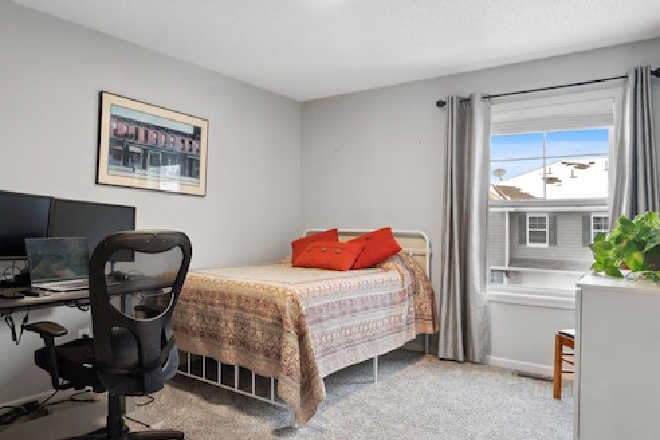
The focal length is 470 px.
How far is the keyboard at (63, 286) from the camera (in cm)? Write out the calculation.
Opposite edges: (32, 287), (88, 282)
Physical span ≈ 28.5 cm
Apparent span = sqrt((88 - 32)^2 + (287 - 282)^2) = 56 px
Distance = focal length * physical span / apparent span = 470 * 28.5 / 56 = 239.2 cm
